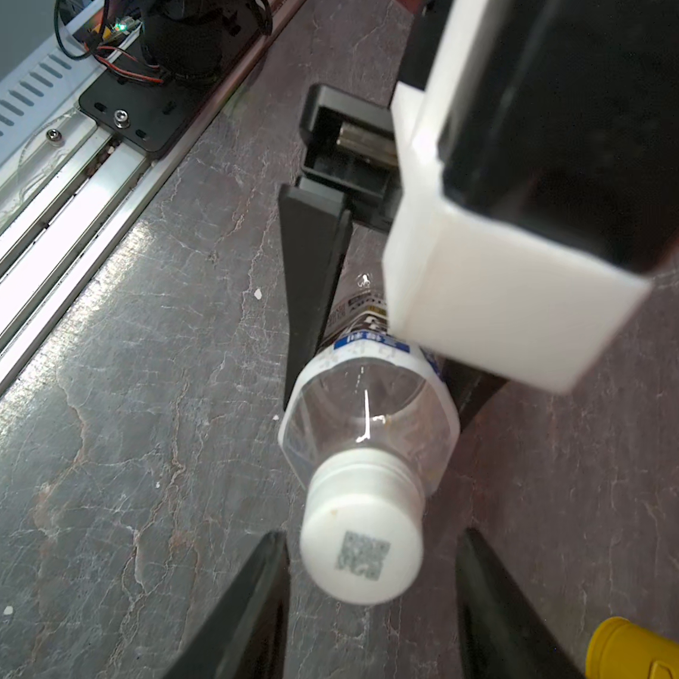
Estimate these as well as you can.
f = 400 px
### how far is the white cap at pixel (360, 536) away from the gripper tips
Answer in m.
Around 0.01 m.

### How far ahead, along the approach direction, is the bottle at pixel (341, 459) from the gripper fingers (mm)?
Around 13 mm.

